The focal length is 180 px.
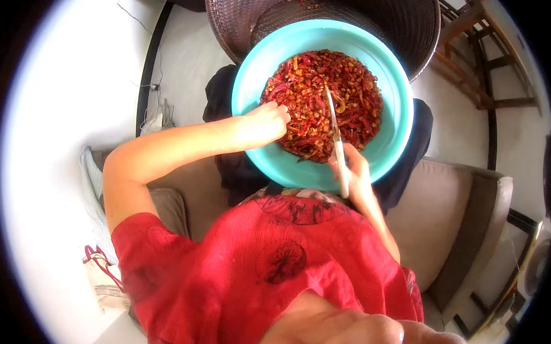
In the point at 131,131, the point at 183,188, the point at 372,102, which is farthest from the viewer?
the point at 131,131

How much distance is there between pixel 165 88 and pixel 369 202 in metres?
1.205

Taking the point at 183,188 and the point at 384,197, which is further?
the point at 183,188

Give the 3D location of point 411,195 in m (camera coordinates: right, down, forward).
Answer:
(0.416, 0.070, 0.443)

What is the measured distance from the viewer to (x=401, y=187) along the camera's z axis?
0.380m

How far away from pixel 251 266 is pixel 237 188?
27.3 centimetres

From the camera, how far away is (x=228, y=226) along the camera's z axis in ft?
0.813

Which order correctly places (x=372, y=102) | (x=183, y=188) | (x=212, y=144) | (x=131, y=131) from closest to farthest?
1. (x=212, y=144)
2. (x=372, y=102)
3. (x=183, y=188)
4. (x=131, y=131)

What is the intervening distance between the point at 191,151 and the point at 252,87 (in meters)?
0.185

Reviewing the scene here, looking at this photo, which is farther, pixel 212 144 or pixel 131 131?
pixel 131 131

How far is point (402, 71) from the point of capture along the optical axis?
245 millimetres

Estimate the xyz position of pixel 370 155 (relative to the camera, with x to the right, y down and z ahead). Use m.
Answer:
(0.227, -0.041, 0.392)

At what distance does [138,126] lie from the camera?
2.780 feet

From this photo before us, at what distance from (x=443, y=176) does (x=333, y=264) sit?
57.1cm

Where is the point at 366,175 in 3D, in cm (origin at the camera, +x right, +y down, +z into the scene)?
(16.9, 0.6, 31.2)

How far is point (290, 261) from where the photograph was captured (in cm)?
23.0

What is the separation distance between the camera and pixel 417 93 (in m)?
0.671

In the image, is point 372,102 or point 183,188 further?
point 183,188

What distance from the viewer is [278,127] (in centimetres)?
33.7

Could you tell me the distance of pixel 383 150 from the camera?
359 millimetres

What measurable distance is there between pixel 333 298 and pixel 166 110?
1.132 meters

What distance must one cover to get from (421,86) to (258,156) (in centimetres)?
95.1

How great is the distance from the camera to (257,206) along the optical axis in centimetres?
30.6
